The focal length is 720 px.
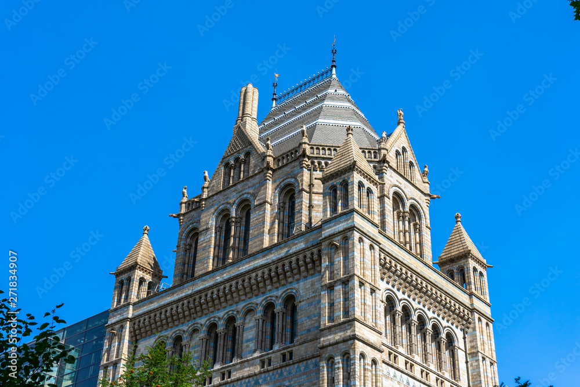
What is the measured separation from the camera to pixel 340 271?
3741 cm

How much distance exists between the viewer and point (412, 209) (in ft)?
159

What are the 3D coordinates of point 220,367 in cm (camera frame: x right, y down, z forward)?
(-398, 999, 4144)

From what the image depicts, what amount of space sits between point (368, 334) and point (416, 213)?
48.2ft

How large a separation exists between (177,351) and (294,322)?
9.68m

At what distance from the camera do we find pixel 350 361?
34438 mm

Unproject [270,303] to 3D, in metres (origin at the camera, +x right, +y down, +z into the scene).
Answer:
(-1.11, 6.29, 41.19)

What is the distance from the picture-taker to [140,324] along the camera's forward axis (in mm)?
47688

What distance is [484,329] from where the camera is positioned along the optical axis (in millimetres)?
46188

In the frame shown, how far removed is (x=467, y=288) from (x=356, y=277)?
1359cm

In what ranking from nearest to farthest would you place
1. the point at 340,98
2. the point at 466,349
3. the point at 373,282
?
the point at 373,282
the point at 466,349
the point at 340,98

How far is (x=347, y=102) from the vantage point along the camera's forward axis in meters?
54.2

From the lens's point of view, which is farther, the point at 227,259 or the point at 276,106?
the point at 276,106

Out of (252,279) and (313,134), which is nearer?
(252,279)

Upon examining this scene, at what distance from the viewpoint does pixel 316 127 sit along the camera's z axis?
50.9 m

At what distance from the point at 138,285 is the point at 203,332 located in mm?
8389

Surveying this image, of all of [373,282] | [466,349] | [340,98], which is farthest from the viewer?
[340,98]

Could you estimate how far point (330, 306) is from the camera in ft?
121

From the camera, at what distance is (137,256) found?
51.1 m

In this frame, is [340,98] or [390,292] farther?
[340,98]

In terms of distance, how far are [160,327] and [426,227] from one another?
735 inches

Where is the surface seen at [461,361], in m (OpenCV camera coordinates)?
(10.48, 10.25, 44.00)

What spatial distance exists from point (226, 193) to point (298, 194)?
665cm
